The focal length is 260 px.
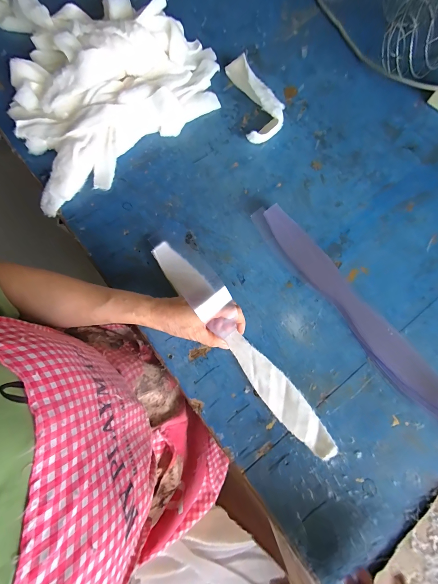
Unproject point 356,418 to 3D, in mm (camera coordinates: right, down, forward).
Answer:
(189, 174, 355)

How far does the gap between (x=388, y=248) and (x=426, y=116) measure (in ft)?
0.98

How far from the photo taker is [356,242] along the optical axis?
1.392ft

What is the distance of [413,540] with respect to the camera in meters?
0.32

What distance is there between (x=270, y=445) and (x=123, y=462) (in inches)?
7.90

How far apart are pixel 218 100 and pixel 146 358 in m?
0.49

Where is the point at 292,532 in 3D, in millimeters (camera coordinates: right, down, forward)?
(92, 302, 325)

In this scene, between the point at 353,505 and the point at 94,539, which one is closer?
the point at 94,539

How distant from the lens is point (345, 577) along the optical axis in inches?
12.25

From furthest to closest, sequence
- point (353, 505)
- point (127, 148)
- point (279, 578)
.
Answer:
point (279, 578)
point (127, 148)
point (353, 505)

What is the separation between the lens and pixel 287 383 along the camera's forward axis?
357 millimetres

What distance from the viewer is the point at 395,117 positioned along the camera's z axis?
48.9 cm

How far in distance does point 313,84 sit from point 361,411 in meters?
0.59

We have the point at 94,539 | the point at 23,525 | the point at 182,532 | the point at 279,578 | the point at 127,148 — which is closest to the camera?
the point at 23,525

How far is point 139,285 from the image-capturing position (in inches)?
16.17

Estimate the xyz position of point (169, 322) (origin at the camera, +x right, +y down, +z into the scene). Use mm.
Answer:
(-63, 39, 328)

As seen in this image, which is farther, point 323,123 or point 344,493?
point 323,123

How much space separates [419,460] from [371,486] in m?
0.07

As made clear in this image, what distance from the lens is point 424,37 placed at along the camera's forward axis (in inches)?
18.91

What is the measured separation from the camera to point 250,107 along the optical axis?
49.8 cm

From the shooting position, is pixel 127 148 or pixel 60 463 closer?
pixel 60 463

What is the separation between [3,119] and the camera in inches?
18.82

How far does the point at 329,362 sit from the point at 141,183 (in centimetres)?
41.3
